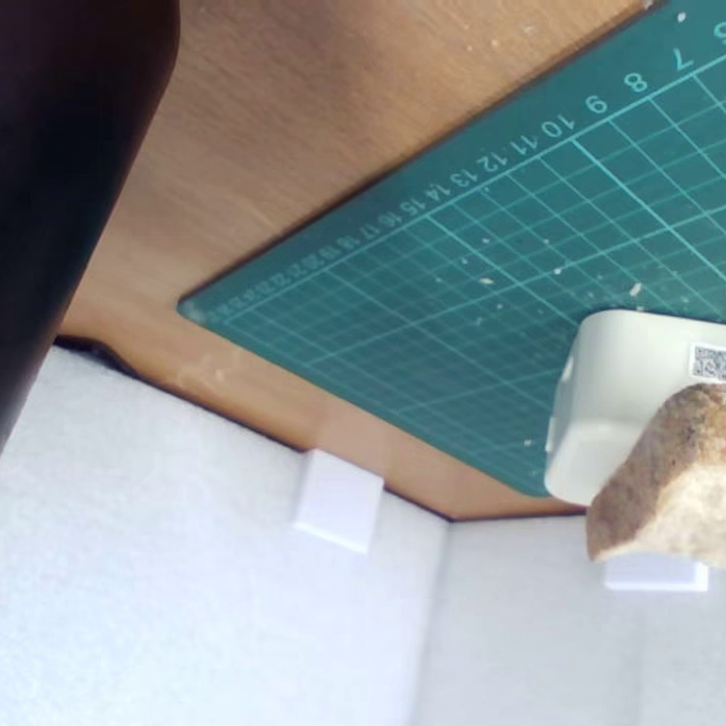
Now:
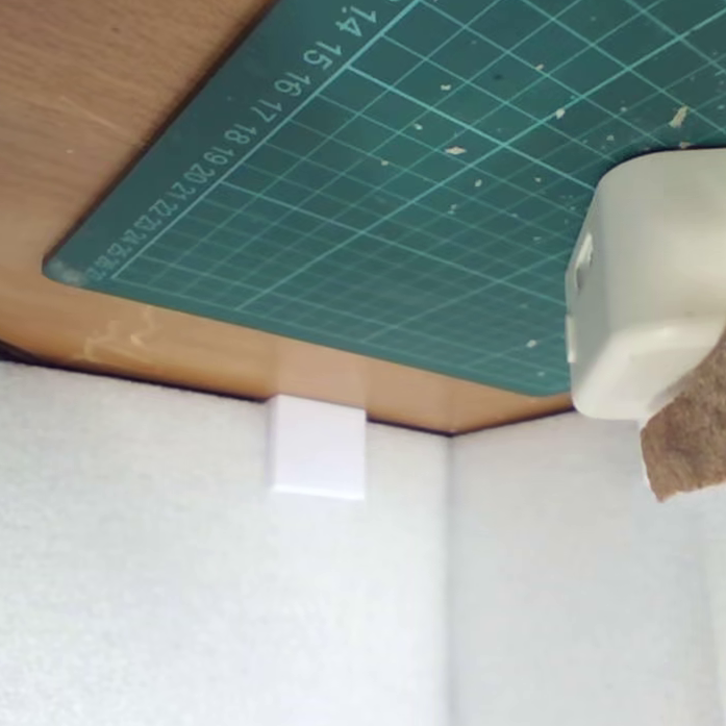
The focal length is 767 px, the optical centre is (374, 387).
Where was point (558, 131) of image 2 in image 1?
[556, 283]
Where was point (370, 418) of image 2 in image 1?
[386, 487]
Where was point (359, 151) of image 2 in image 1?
[423, 269]
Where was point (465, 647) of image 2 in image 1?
[427, 707]
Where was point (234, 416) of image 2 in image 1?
[277, 458]
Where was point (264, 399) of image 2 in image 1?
[303, 450]
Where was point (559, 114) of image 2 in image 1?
[557, 271]
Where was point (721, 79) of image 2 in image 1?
[662, 271]
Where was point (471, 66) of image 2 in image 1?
[504, 231]
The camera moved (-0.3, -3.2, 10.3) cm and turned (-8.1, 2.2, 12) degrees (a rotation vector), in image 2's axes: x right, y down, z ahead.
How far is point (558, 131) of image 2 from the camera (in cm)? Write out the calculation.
In image 1: (556, 283)
Lens distortion: small
With the camera's turn undone = (556, 283) rotated by (8.1, -2.2, -12) degrees = (493, 138)
Shift in x = 493 - 558 = -65 px
Pixels from centre = 493 - 374 = 119 px
Depth = (focal length × move right - pixels from centre × move ahead) / shift = (767 × (-0.3) - 119 × 10.3) / (-65) = (-230.1 - 1225.7) / (-65) = -1455.8 / (-65) = 22.4 cm
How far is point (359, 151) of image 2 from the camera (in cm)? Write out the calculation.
In image 1: (423, 269)
Lens distortion: small
With the camera's turn undone = (423, 269) rotated by (8.1, -2.2, -12) degrees = (357, 151)
Shift in x = 357 - 359 = -2 px, too small to triangulate
Estimated depth ≈ 24.1 cm
